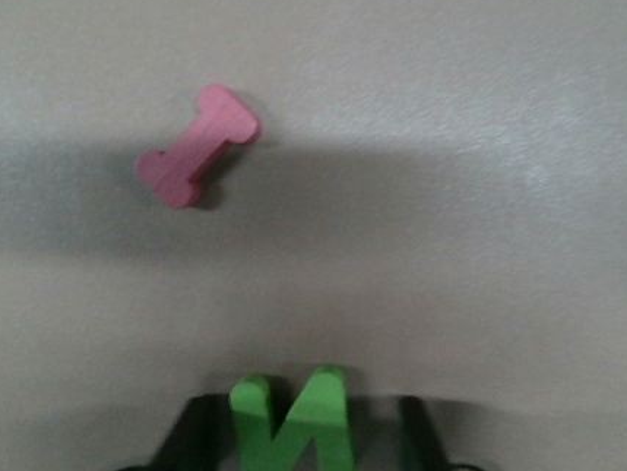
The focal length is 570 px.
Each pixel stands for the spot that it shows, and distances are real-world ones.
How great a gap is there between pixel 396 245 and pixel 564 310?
0.155ft

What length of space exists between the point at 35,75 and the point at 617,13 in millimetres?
152

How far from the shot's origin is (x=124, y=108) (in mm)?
150

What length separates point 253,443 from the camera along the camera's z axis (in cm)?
14.7

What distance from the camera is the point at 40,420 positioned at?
0.16 meters

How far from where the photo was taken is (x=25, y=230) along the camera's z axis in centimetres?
15.5

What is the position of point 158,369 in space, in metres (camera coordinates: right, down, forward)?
(-0.041, 0.036, 0.155)

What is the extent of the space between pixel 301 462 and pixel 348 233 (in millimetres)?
63

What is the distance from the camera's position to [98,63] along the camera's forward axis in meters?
0.15

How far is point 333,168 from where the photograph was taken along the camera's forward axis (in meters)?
0.15

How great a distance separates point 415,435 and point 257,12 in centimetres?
11.2

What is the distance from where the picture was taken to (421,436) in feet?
0.43

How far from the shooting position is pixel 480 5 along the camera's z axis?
0.14m

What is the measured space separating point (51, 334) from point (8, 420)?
2.8 cm

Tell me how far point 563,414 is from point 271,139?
0.346ft

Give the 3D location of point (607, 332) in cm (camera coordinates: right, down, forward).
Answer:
(7.7, 2.5, 14.4)

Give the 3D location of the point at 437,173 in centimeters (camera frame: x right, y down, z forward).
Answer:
(3.2, -1.6, 14.4)

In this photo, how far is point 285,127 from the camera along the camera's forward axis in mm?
147
